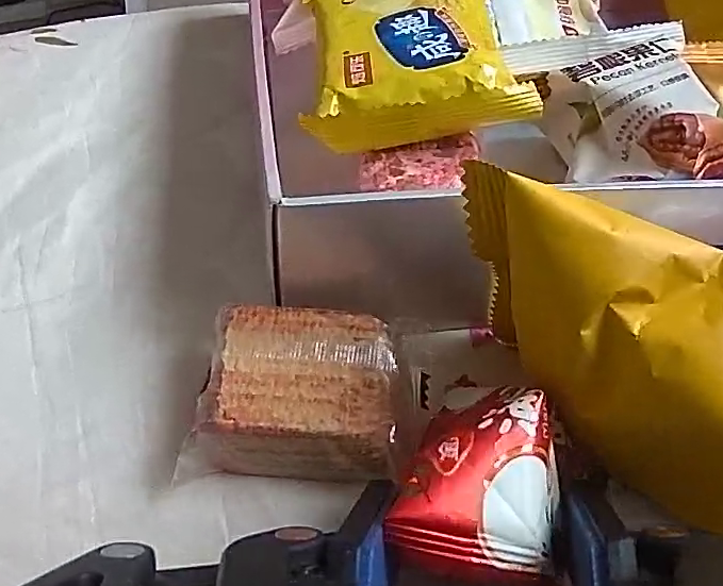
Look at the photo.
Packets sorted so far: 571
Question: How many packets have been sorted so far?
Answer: So far, 571 packets have been sorted.

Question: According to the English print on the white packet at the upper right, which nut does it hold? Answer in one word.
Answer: Pecan

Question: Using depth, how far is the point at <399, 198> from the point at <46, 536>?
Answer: approximately 11.0 centimeters

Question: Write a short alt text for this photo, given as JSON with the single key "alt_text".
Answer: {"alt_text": "Wrapped snacks in and around an open box on a pale surface, with a gripper at the bottom edge"}

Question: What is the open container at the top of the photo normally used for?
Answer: It is used for holding and storing items.

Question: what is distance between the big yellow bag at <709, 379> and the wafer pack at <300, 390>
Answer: approximately 8.4 centimeters

